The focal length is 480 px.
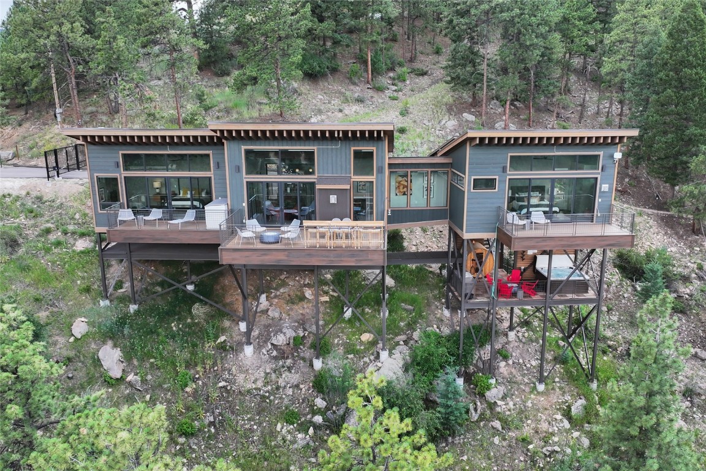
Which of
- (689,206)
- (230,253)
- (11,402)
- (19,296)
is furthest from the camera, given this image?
(689,206)

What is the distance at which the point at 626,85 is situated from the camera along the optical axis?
28953 mm

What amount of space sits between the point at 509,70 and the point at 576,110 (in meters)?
10.2

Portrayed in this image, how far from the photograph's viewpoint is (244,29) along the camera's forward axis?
25141 mm

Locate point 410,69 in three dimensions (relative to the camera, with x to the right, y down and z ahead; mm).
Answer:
(4834, -13985, 40375)

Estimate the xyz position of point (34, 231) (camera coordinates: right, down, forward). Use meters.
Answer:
(-13.98, -0.17, 20.97)

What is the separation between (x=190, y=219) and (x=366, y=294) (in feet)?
24.4

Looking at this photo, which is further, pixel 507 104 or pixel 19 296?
pixel 507 104

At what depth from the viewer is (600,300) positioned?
55.2 feet

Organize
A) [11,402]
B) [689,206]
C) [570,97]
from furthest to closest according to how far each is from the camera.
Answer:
[570,97], [689,206], [11,402]

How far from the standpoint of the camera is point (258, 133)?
1636cm

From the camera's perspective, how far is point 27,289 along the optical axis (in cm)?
1822

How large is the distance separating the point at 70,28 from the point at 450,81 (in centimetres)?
2282

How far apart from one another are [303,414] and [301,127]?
9546mm

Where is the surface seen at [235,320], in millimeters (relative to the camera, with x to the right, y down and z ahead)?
(-4475, 3237, 18250)

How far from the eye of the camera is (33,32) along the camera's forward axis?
2609cm

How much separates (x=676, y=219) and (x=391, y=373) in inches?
812

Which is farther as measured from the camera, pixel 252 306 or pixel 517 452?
pixel 252 306

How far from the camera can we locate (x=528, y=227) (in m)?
16.5

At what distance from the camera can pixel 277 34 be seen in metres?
24.8

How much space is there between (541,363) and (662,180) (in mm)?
16574

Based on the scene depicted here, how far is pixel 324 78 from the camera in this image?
118 ft
